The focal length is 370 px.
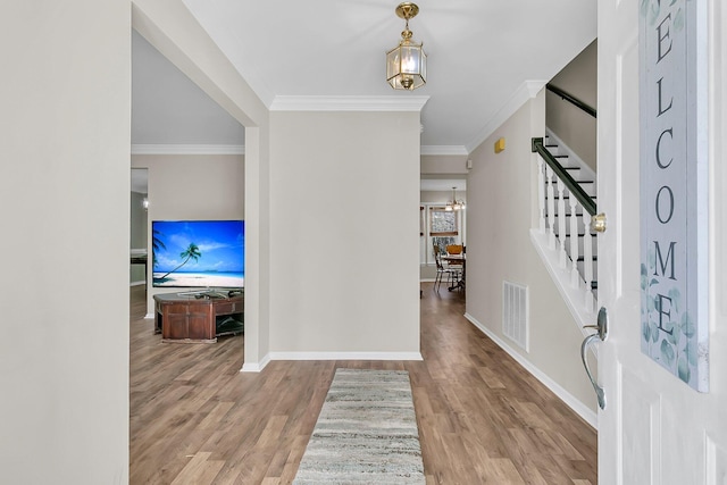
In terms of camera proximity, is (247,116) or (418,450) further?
(247,116)

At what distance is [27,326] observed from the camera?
111cm

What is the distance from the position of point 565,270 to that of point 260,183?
2.68 m

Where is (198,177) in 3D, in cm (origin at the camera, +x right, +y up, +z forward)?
(-247, 97, 557)

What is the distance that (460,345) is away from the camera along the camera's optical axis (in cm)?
414

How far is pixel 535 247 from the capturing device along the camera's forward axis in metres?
3.21

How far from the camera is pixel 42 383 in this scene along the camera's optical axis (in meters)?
1.16

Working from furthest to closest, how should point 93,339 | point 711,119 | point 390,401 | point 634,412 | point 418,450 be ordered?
point 390,401 → point 418,450 → point 93,339 → point 634,412 → point 711,119

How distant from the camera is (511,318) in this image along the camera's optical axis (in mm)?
3768

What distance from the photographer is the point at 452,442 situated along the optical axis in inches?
85.5

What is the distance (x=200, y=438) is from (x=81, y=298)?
1.34 metres

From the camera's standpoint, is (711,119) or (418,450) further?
(418,450)

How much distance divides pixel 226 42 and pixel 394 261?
2293 millimetres

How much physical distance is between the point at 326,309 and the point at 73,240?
2588 millimetres

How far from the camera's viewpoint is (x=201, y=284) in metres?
5.36

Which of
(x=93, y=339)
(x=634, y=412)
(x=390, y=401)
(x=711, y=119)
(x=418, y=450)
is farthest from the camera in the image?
(x=390, y=401)

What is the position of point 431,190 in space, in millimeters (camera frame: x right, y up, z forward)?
(1865, 1442, 10297)

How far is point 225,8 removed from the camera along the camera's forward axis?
2266mm

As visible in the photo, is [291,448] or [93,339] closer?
[93,339]

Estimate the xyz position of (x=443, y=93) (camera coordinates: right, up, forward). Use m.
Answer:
(0.76, 1.40, 3.52)

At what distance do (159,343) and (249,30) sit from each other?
11.7ft

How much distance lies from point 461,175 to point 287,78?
318cm

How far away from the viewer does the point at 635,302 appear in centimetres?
83
